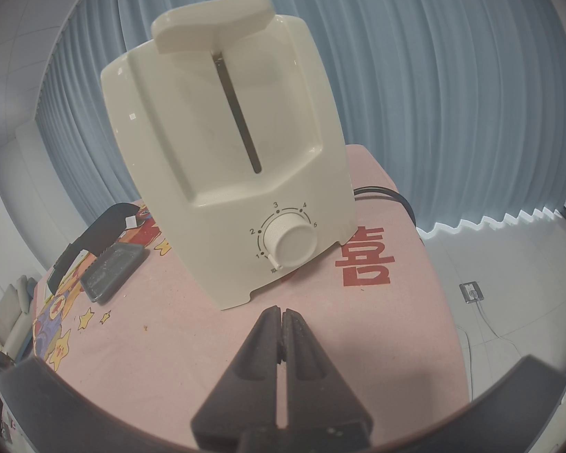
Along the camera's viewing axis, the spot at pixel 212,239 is nine centimetres out.
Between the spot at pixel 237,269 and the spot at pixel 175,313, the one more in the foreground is the spot at pixel 237,269.
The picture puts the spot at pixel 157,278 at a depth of seventeen centimetres.
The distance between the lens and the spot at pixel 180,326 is twelve centimetres.
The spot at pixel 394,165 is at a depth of eighty-three centimetres.
